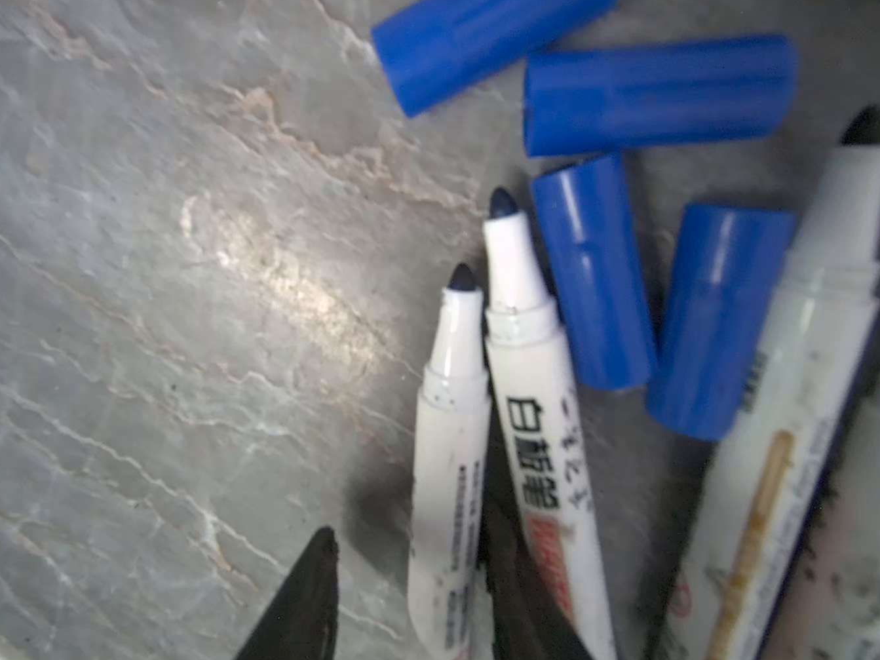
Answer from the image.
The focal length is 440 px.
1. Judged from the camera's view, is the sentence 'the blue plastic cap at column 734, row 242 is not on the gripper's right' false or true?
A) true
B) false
B)
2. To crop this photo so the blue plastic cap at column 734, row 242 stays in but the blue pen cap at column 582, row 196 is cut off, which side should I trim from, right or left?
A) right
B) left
B)
